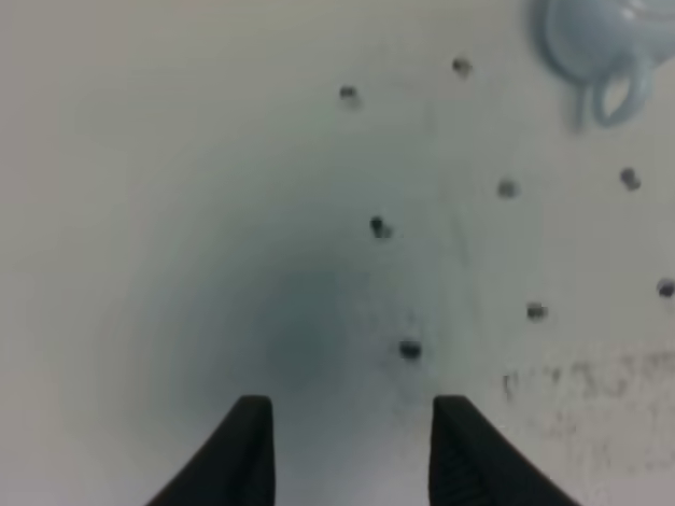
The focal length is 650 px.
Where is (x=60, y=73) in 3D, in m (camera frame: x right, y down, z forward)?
(-0.146, -0.095, 0.350)

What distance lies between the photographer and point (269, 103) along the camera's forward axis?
35.3cm

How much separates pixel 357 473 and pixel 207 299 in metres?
0.114

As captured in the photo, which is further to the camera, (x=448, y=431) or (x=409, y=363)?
(x=409, y=363)

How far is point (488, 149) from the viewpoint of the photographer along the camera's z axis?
35.6 cm

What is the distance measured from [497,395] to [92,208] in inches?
8.98

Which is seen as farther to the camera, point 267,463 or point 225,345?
point 225,345

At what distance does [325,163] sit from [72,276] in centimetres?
14.1

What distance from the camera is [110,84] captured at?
350 mm

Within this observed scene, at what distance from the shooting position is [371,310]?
33.6 cm

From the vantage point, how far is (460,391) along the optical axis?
1.085ft

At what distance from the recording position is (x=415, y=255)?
1.125 feet

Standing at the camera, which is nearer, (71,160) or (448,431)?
(448,431)

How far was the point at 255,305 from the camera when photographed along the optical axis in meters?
0.333

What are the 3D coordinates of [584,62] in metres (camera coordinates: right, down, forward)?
(0.134, -0.103, 0.360)

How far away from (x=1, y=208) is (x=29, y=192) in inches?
0.62

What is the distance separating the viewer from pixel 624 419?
0.333 m

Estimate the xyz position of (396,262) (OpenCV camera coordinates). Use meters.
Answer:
(0.031, 0.005, 0.342)

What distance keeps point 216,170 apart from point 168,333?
88mm

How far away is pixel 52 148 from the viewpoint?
13.48 inches
